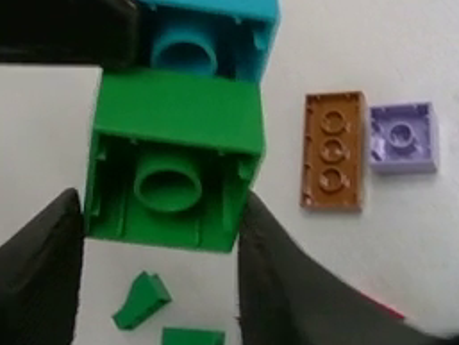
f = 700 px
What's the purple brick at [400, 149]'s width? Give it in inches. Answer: 1.3 inches
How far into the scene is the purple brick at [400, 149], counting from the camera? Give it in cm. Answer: 35.4 centimetres
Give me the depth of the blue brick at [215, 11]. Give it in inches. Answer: 5.1 inches
